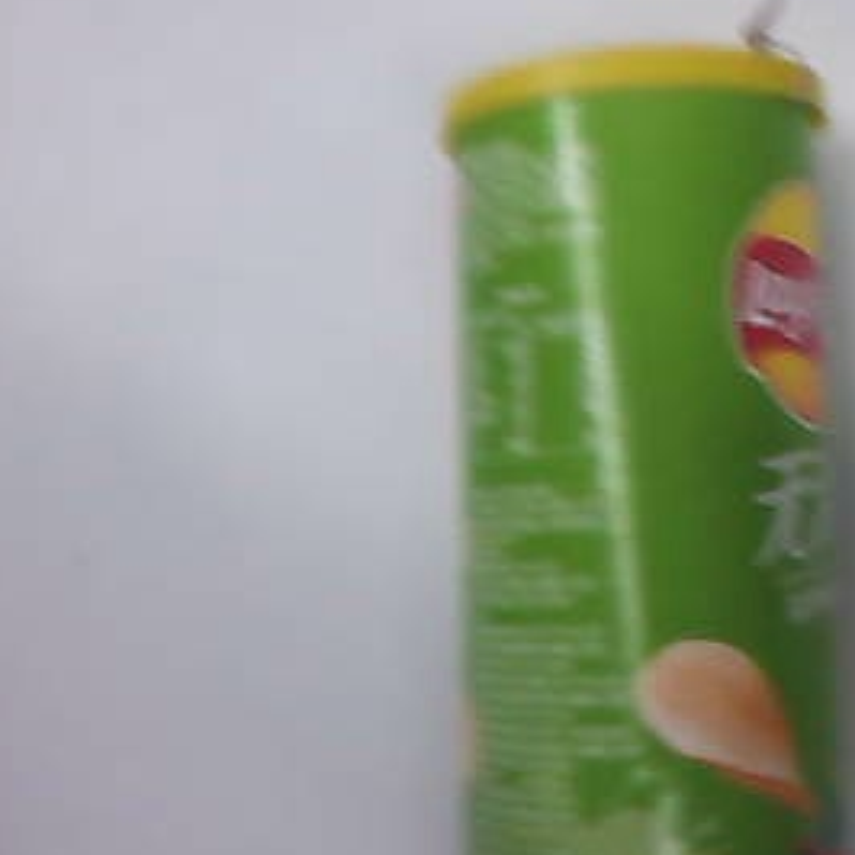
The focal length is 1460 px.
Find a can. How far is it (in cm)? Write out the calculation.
Location: (647, 618)
Edge pixels: (463, 574), (835, 564)
Size in the image = √((835 - 463)² + (574 - 564)²) = 372 px
Physical size ≈ 6.3 cm
Distance = focal length × physical size / size in the image = 1460 × 6.3 / 372 = 24.7 cm
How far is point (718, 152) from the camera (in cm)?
24.3
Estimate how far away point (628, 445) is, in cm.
23.5
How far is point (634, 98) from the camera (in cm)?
24.4
